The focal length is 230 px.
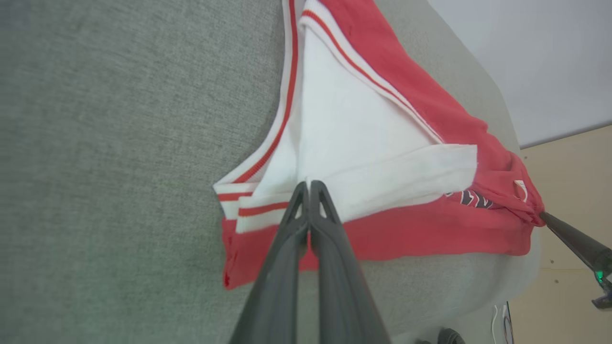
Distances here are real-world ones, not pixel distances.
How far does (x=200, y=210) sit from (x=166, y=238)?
0.68 inches

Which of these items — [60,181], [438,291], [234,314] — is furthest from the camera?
[438,291]

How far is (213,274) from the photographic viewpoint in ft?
0.349

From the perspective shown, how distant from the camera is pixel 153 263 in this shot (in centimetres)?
9.3

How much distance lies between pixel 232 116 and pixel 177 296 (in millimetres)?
87

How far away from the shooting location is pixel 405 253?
7.29 inches

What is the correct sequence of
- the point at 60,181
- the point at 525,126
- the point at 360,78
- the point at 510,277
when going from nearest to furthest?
the point at 60,181 → the point at 360,78 → the point at 510,277 → the point at 525,126

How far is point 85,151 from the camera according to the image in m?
0.085

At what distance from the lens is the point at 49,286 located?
7.6 centimetres

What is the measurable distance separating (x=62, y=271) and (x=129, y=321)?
0.100 ft

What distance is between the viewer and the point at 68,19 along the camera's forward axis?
8.4 cm

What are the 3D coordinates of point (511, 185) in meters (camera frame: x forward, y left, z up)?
(0.304, -0.279, -0.004)

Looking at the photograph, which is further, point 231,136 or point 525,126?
point 525,126

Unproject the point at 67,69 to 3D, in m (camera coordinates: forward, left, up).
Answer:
(0.083, 0.091, 0.043)

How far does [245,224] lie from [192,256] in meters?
0.026

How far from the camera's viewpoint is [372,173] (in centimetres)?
15.3

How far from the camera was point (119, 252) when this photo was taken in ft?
0.288

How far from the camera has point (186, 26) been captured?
0.110 meters

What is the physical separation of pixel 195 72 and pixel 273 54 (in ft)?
0.159

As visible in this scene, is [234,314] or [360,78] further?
[360,78]

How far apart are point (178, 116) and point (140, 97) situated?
0.052 ft

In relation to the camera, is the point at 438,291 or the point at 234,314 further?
the point at 438,291

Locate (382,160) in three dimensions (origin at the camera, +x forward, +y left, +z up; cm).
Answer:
(16.3, -5.4, 1.5)
